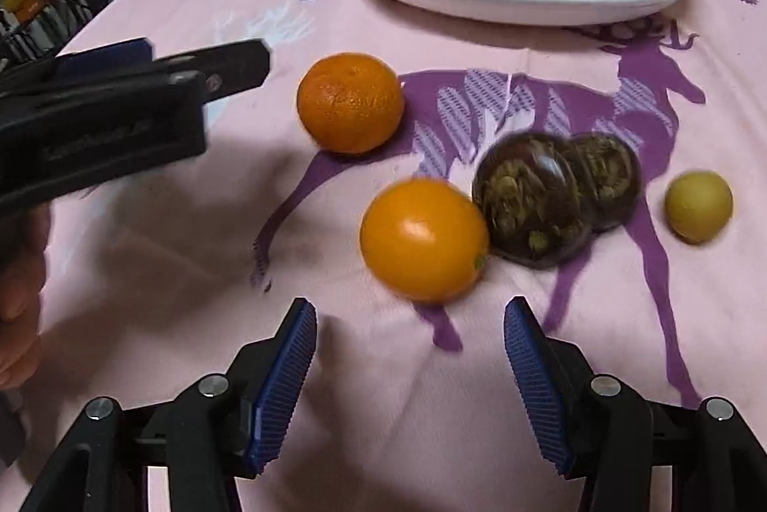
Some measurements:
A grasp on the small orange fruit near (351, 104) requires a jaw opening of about 4 cm.
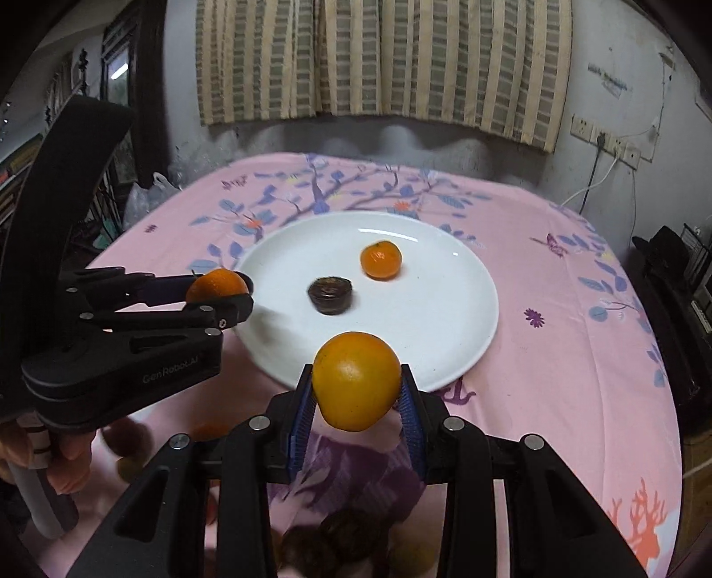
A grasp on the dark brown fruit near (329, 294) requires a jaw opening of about 4 cm.
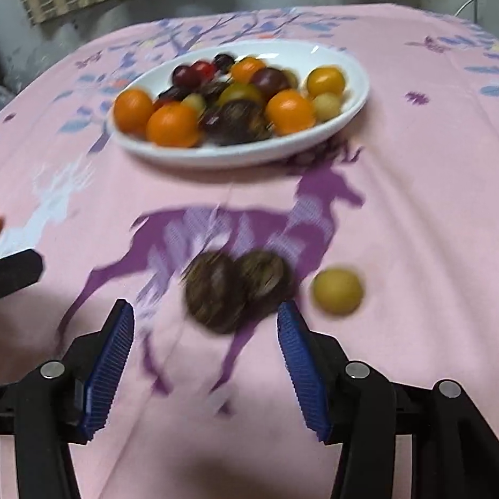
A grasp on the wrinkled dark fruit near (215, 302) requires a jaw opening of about 3 cm.
